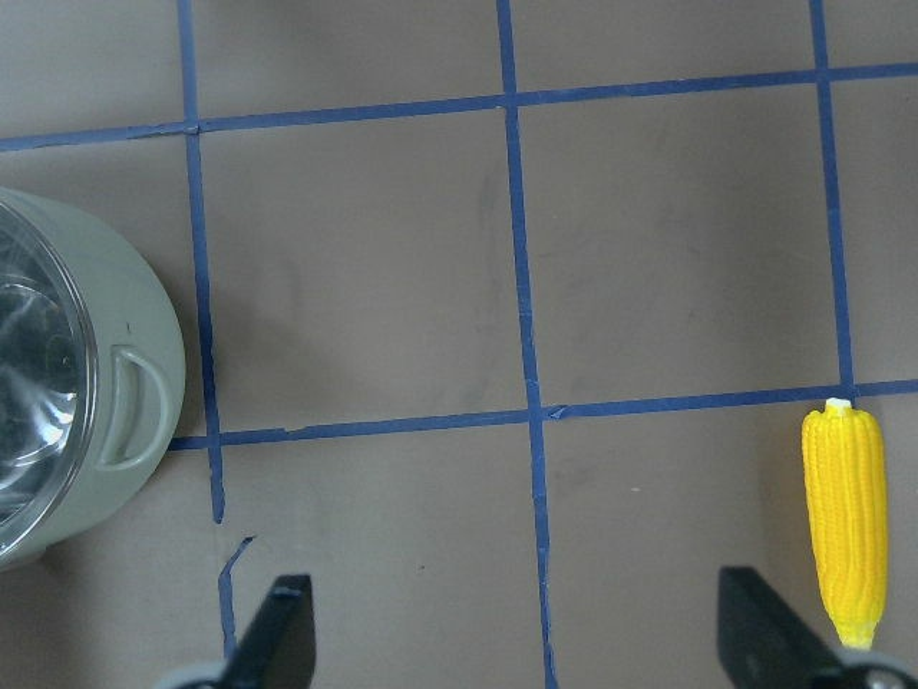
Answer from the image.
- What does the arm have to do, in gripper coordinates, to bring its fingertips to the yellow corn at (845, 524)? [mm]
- 253 mm right, then 98 mm down, then 298 mm forward.
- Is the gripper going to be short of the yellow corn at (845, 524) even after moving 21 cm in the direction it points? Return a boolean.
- True
